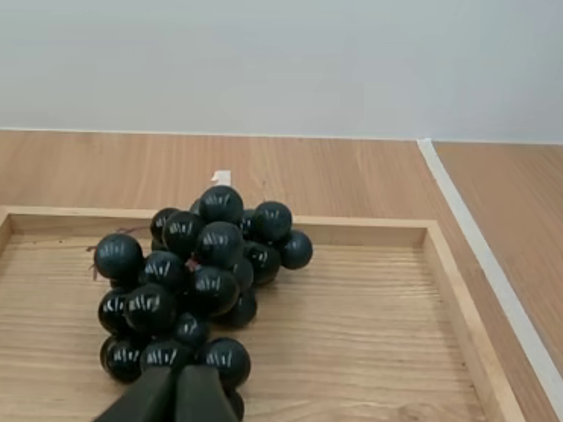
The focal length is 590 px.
Looking through the camera, the point at column 144, row 173 is about 16.9 inches away.
Depth-wise, the point at column 545, row 117 exceeds the point at column 293, row 409 by 9.5 inches.
Between the point at column 283, row 263 and the grapes at column 193, row 275, the object deeper in the scene is the point at column 283, row 263.
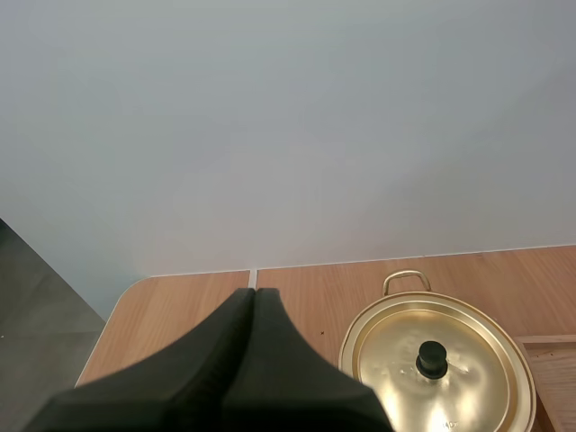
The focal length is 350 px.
Looking through the camera, the pot at column 438, row 361 is about 12.1 inches away.
Between the point at column 148, row 157 and the point at column 502, row 43, the object deeper in the scene is the point at column 148, row 157.
